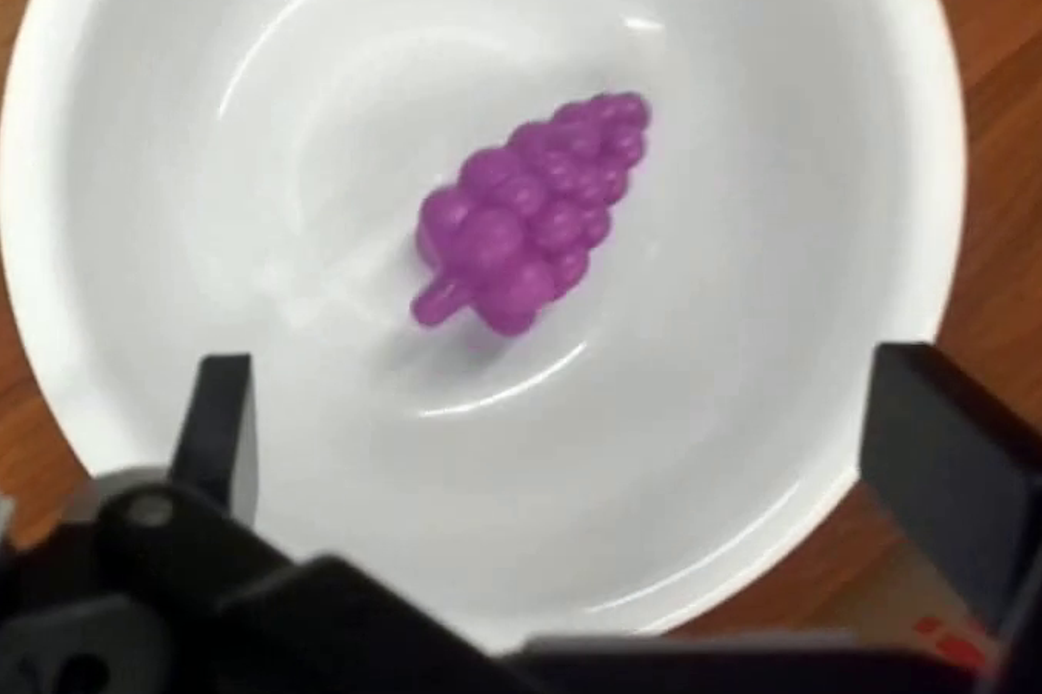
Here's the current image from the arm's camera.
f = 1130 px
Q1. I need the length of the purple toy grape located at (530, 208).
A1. I'd say 81 mm.

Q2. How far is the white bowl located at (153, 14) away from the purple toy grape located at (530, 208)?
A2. Just about 99 mm.

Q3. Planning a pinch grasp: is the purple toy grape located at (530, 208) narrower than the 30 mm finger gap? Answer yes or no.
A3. No.

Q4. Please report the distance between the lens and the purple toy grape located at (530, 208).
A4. The purple toy grape located at (530, 208) sits about 272 mm away.

